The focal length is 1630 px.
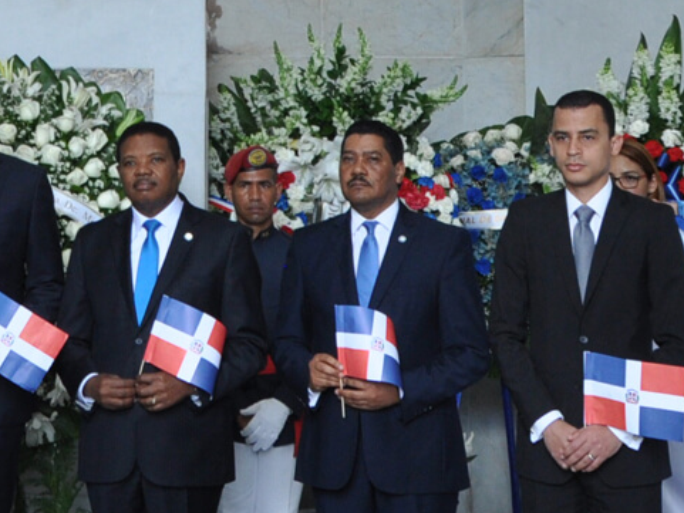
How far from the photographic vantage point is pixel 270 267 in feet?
16.6

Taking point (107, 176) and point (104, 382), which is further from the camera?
point (107, 176)

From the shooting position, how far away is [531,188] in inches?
243

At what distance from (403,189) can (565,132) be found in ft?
5.25

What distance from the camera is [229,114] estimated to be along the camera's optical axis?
7042mm

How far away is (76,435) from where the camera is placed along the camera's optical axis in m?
5.39

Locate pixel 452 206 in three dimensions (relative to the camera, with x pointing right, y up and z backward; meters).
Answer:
(0.39, 0.18, -5.97)

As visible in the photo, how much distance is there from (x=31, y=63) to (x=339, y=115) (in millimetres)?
1213

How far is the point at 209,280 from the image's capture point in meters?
4.39

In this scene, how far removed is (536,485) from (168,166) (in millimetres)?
1278

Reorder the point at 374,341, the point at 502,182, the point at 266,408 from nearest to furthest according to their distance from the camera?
the point at 374,341 < the point at 266,408 < the point at 502,182

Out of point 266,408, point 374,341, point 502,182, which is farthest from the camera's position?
point 502,182

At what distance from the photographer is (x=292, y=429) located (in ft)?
17.0

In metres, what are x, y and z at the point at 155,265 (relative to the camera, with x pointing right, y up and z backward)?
(-0.51, -0.02, -4.43)

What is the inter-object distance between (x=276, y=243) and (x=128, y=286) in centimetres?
83

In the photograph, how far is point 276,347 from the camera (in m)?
4.46

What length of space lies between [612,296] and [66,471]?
7.10 ft

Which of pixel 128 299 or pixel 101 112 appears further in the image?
pixel 101 112

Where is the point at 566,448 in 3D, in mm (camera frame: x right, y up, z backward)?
(534, -464, -4063)

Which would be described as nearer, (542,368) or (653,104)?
(542,368)

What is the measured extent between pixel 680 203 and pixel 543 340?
175cm

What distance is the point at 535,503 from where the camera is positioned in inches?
164

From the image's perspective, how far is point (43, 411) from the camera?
17.2ft
